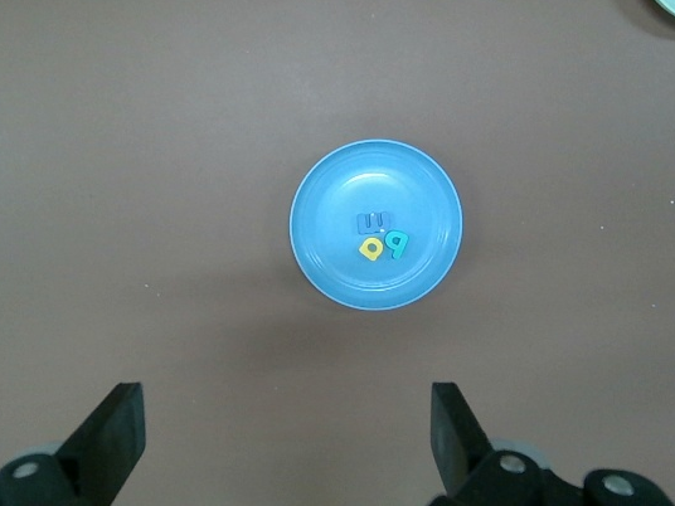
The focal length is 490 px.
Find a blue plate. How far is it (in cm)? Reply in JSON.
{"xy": [375, 209], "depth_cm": 57.3}
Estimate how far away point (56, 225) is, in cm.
58.1
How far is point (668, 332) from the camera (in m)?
0.596
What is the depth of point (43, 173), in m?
0.575
